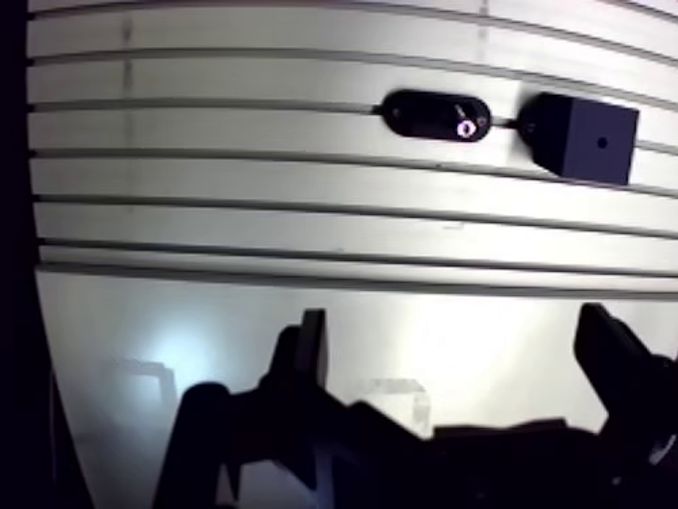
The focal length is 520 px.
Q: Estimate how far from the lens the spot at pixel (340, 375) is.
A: Maybe 0.57 meters.
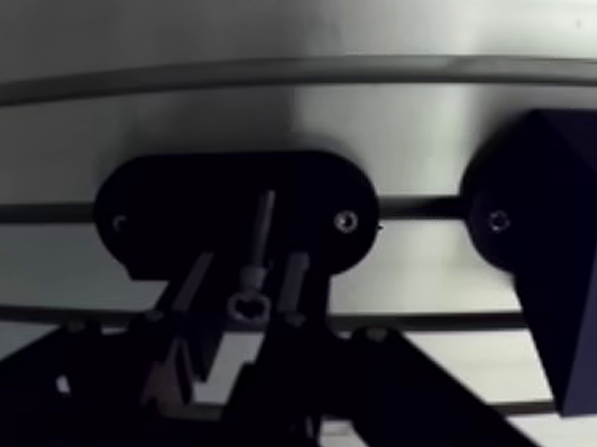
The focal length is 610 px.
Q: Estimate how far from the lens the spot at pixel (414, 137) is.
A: Maybe 0.20 meters.
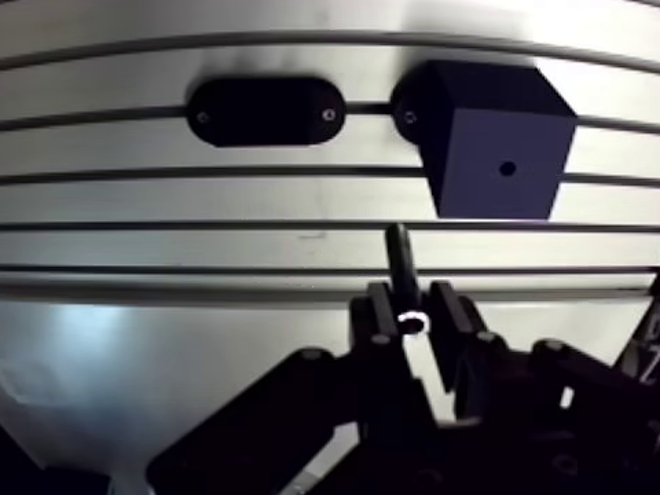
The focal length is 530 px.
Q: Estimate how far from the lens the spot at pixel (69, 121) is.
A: Maybe 0.34 meters.
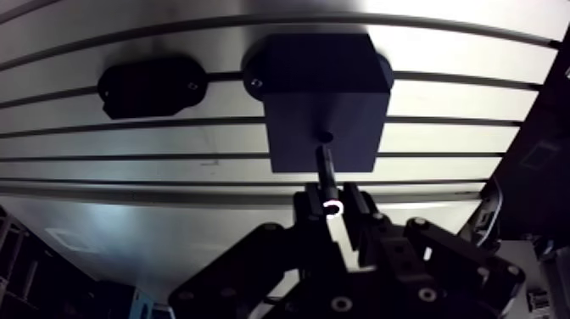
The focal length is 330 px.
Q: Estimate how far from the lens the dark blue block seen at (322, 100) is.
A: Maybe 0.18 meters.
